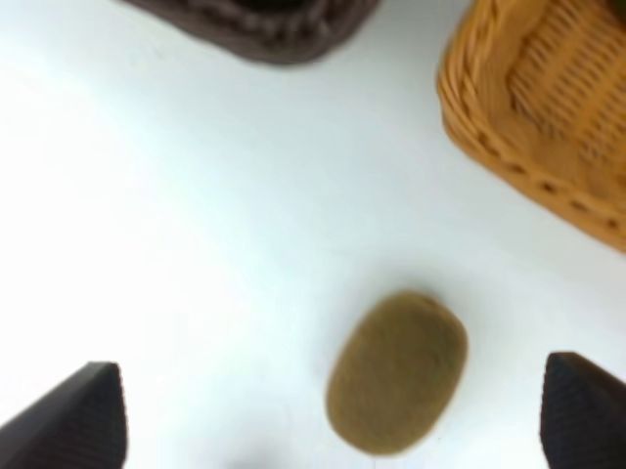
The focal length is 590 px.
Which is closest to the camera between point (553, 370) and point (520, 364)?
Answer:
Point (553, 370).
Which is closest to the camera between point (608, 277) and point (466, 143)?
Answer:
Point (466, 143).
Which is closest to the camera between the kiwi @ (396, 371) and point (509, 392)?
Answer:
The kiwi @ (396, 371).
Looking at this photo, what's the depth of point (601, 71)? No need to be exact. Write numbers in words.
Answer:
Two hundred eighty millimetres.
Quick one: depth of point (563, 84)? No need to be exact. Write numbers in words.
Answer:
Two hundred eighty-one millimetres.
